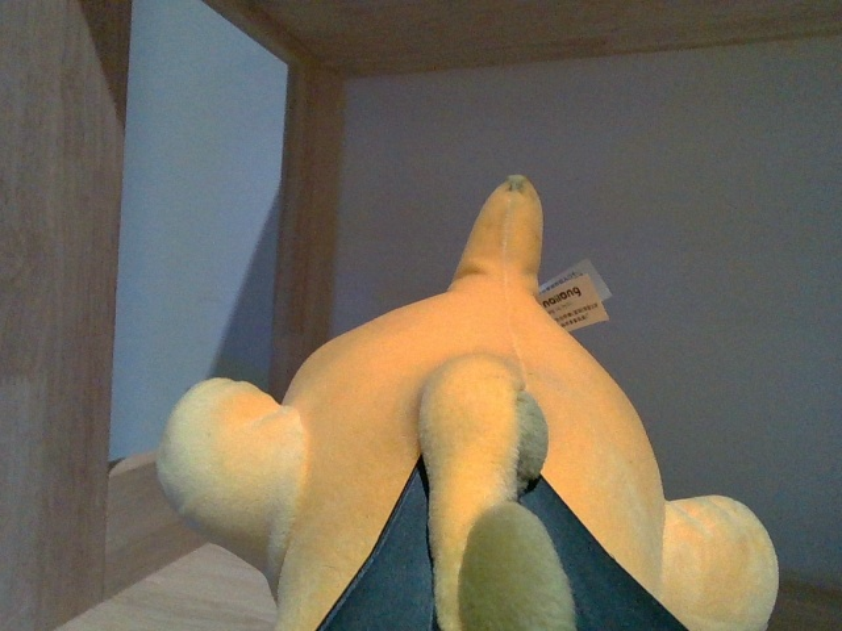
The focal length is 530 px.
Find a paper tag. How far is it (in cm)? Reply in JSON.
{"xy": [574, 305], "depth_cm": 20.5}
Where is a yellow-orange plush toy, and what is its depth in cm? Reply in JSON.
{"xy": [487, 393], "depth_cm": 8.2}
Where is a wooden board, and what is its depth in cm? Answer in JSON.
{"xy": [62, 49], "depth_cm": 23.7}
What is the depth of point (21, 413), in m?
0.237
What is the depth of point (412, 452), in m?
0.105
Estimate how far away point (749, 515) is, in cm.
15.2
